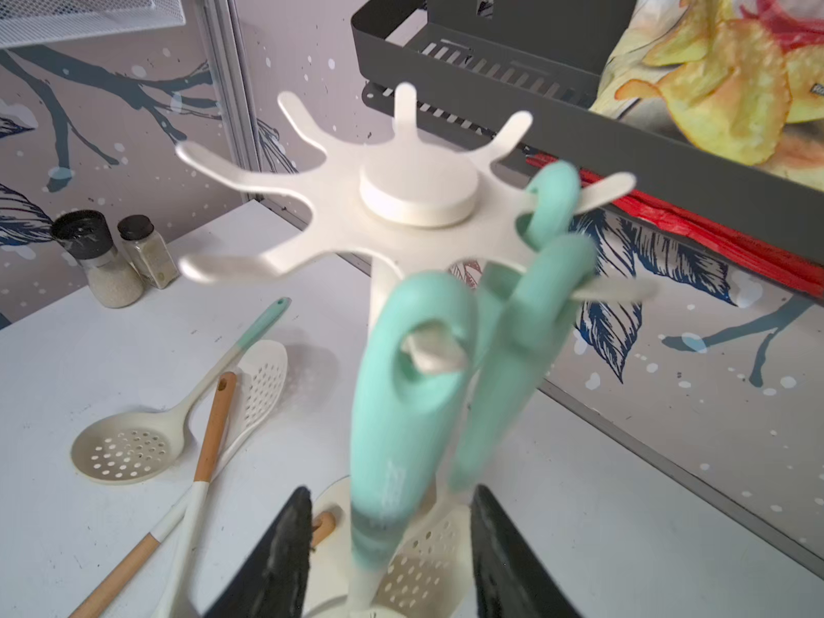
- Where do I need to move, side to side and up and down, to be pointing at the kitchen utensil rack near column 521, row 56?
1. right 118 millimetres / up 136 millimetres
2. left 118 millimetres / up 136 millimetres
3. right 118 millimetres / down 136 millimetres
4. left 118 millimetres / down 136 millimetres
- 1.
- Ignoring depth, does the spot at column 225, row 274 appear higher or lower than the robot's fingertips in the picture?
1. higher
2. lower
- 1.
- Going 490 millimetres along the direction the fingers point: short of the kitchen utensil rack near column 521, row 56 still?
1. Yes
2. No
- 2.
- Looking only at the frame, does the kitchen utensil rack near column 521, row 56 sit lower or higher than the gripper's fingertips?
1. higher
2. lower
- 1.
